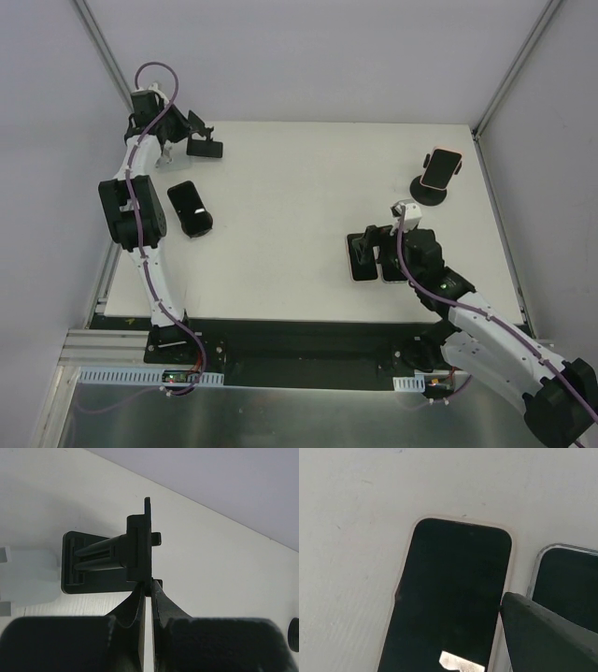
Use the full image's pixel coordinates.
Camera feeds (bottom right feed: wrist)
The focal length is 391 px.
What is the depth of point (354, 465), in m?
0.324
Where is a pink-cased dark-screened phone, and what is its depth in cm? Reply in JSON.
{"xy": [441, 632], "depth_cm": 25.7}
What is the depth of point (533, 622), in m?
0.116
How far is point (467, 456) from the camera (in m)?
0.300
